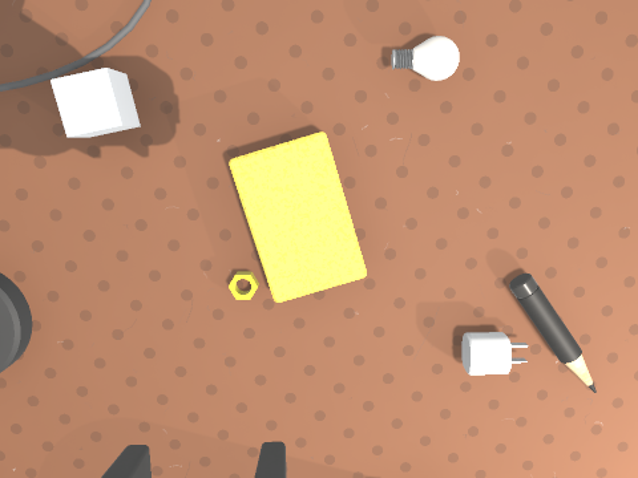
How far does the bulb at (429,59) lie from the point of view of this shot? Use centimeters. The z-distance from the camera to the bulb at (429,59) is 37.5 cm.
Estimate the distance from the camera to the sponge at (298,217). Use centimeters. The range from the camera to the sponge at (298,217) is 39.8 cm.
How far into the scene is the charger at (488,353), counting from the camera? Use centimeters. From the lens, the charger at (488,353) is about 41.3 cm away.
Give me the difference in range between the nut at (238,291) and the block at (95,102), the first being farther. Use centimeters. The range offset of the nut at (238,291) beyond the block at (95,102) is 5.6 cm.
What depth does the camera see point (15,413) at? Use centimeters. From the viewpoint of this photo, point (15,413) is 45.3 cm away.
What's the distance between point (249,191) and the block at (95,102)? Use centimeters. Straight-line distance, point (249,191) to the block at (95,102): 11.6 cm.
